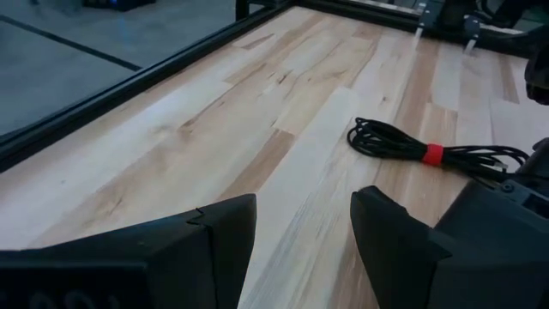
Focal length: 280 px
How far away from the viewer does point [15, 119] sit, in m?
roughly 1.407 meters
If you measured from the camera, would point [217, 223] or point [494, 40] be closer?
point [217, 223]
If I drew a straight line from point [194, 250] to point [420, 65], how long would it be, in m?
roughly 0.565 meters
